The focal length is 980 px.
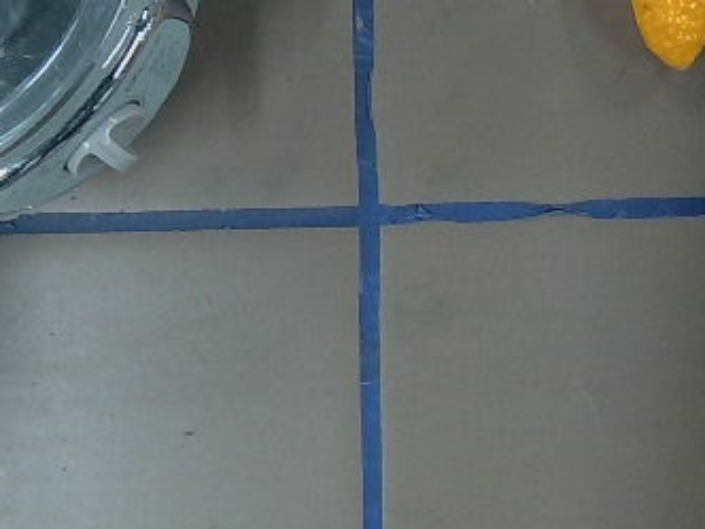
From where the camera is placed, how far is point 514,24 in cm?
47.3

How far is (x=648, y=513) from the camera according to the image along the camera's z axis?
500 mm

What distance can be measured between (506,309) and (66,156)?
0.745 feet

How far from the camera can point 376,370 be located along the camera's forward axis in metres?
0.49

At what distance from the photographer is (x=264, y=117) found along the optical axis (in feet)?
1.56

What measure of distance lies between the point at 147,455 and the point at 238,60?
20.3cm

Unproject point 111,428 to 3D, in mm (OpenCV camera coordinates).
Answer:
(-123, 83, 493)

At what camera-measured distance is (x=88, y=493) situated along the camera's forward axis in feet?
1.63

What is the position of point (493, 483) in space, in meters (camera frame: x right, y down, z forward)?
(0.071, 0.111, 0.498)

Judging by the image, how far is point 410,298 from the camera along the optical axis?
19.17 inches

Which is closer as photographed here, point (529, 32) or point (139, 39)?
point (139, 39)

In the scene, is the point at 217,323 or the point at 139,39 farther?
the point at 217,323

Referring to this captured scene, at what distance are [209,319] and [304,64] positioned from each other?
0.438ft

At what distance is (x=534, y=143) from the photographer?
18.85 inches

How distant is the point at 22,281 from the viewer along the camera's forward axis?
484mm

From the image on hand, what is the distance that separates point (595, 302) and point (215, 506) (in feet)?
0.71

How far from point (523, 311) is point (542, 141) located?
0.08 m

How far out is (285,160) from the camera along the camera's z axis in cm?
47.8

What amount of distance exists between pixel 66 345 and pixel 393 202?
0.18m

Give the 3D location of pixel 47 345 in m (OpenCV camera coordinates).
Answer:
(-0.153, 0.041, 0.488)
